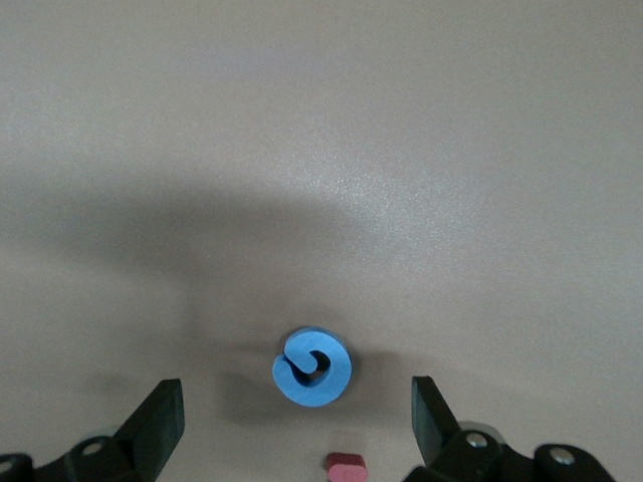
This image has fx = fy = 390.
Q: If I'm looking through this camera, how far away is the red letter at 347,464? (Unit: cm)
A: 16.5 centimetres
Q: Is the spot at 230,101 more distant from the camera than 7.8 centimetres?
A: yep
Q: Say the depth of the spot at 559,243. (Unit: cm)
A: 17.3 centimetres
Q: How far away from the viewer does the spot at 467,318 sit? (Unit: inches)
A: 6.8 inches
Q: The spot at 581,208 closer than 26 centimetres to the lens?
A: yep
